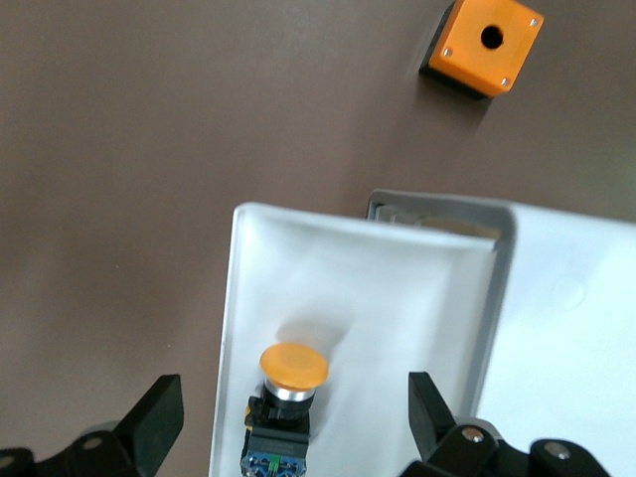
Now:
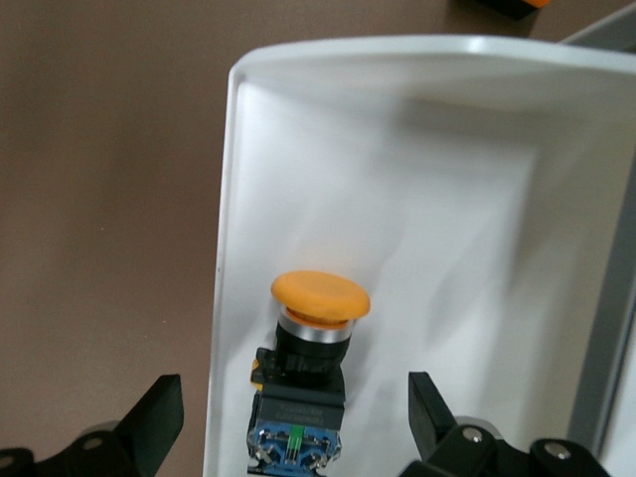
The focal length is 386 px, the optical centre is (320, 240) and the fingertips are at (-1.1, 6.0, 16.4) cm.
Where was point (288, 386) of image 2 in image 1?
[270, 428]
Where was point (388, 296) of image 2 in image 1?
[341, 365]
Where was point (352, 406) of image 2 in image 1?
[317, 438]
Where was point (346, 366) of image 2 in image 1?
[312, 409]
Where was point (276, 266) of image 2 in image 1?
[265, 338]
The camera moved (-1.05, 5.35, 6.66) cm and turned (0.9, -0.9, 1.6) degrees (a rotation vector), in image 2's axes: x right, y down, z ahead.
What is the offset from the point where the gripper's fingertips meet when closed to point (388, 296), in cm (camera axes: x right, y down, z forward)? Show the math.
Same point in image 1: (341, 365)
Lens distortion: small
With the camera's turn undone = (341, 365) rotated by (-0.9, 0.9, -1.6) degrees = (351, 371)
Disparity in y = 371 − 296 = 75 px
Pixels from centre = 371 − 240 = 131 px
Depth = (focal length × move down − pixels from centre × move ahead) ÷ disparity = (386 × 5.35 − 131 × 6.66) ÷ 75 = (2065.1 − 872.46) ÷ 75 = 1192.64 ÷ 75 = 15.9 cm
Right of the camera = (x − centre x) × depth ÷ focal length = (388 − 320) × 15.9 ÷ 386 = 2.8 cm
Down from the camera = (y − centre y) × depth ÷ focal length = (296 − 240) × 15.9 ÷ 386 = 2.3 cm
From the fingertips = (right, down, depth) − fingertips = (2.8, 2.3, 15.9) − (-1.1, 6.0, 16.4) = (3.9, -3.7, -0.5) cm
Is that point where the fingertips would close? no
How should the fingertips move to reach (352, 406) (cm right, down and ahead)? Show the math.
Same point in image 1: (317, 438)
Lens distortion: small
With the camera's turn undone = (317, 438) rotated by (-0.9, 0.9, -1.6) degrees = (329, 446)
Disparity in y = 446 − 406 = 40 px
Pixels from centre = 446 − 240 = 206 px
Depth = (focal length × move down − pixels from centre × move ahead) ÷ disparity = (386 × 5.35 − 206 × 6.66) ÷ 40 = (2065.1 − 1371.96) ÷ 40 = 693.14 ÷ 40 = 17.3 cm
Right of the camera = (x − centre x) × depth ÷ focal length = (352 − 320) × 17.3 ÷ 386 = 1.4 cm
Down from the camera = (y − centre y) × depth ÷ focal length = (406 − 240) × 17.3 ÷ 386 = 7.4 cm
From the fingertips = (right, down, depth) − fingertips = (1.4, 7.4, 17.3) − (-1.1, 6.0, 16.4) = (2.5, 1.4, 0.9) cm
Is that point where the fingertips would close? maybe
